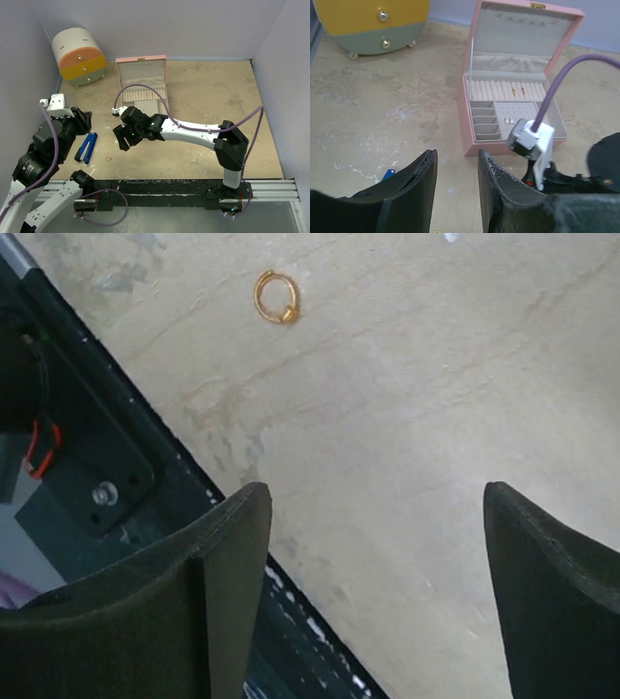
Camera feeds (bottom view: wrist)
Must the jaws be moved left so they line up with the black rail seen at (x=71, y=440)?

yes

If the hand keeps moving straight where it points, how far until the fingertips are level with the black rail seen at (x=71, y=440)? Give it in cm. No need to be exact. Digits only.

11

